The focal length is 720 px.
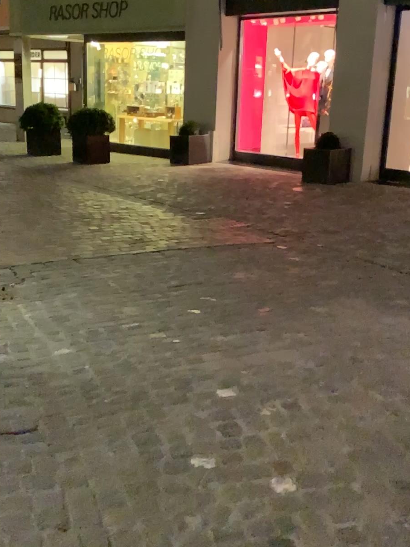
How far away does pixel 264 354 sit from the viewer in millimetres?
3578

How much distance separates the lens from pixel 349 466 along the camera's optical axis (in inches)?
100

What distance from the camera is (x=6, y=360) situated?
3.39 metres

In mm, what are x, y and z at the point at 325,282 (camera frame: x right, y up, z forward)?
(828, -64, 4927)

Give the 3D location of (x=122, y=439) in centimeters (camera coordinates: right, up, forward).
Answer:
(-31, -62, 271)

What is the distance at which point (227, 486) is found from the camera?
7.91 ft

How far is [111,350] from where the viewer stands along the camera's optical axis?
141 inches

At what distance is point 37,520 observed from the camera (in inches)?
85.9

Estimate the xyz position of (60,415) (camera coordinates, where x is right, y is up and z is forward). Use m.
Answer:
(-0.58, -0.57, 2.87)

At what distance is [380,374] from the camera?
337cm

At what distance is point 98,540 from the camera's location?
83.1 inches

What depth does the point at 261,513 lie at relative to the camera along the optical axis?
2258 millimetres
